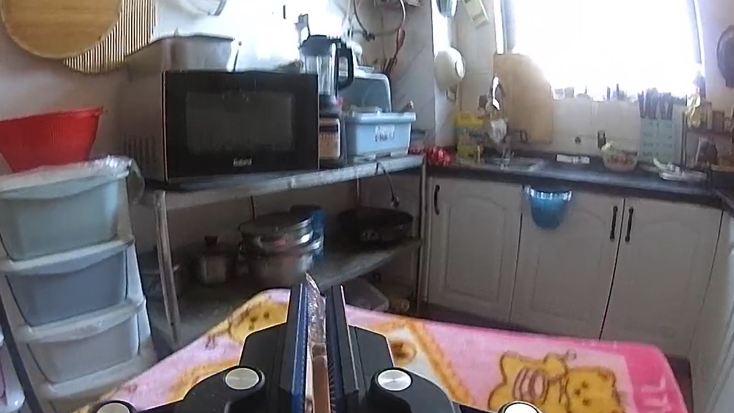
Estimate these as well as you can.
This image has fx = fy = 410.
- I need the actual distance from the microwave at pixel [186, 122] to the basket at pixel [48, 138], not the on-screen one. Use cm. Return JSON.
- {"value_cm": 32.3}
